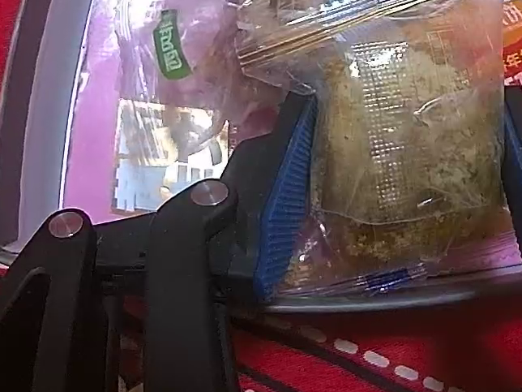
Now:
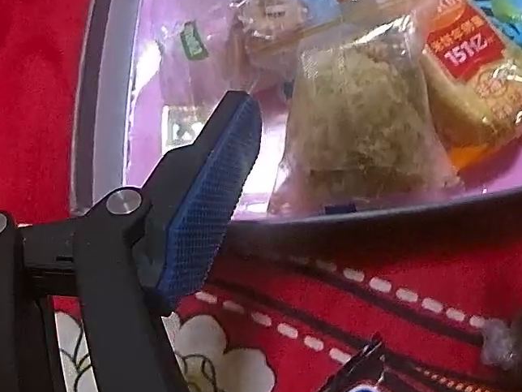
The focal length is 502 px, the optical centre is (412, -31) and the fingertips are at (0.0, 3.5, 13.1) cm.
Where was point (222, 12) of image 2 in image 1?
out of view
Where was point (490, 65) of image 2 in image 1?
out of view
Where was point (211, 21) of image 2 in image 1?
out of view
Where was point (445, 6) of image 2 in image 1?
[507, 22]
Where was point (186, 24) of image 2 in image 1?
out of view
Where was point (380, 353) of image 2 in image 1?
out of view
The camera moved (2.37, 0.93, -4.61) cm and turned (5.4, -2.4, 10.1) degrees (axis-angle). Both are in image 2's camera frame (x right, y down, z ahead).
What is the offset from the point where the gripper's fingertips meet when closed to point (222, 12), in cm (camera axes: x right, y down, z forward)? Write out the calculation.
In image 1: out of view, so can't triangulate
Depth by eye ≈ 15.8 cm
Right of the camera ≈ -6.3 cm
Down from the camera ≈ 1.4 cm
Offset = (right, down, depth) − fingertips = (-6.3, 1.4, 15.8) − (0.0, 3.5, 13.1) = (-6.3, -2.1, 2.7) cm
Would closing now pinch that exact spot? no
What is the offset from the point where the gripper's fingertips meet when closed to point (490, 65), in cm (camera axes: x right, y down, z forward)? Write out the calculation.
In image 1: out of view, so can't triangulate
Depth by eye ≈ 17.7 cm
Right of the camera = (x − centre x) × depth / focal length = (490 − 412) × 17.7 / 502 = 2.8 cm
Down from the camera = (y − centre y) × depth / focal length = (65 − (-31)) × 17.7 / 502 = 3.4 cm
Offset = (right, down, depth) − fingertips = (2.8, 3.4, 17.7) − (0.0, 3.5, 13.1) = (2.8, -0.1, 4.6) cm
Would closing now pinch that exact spot? no
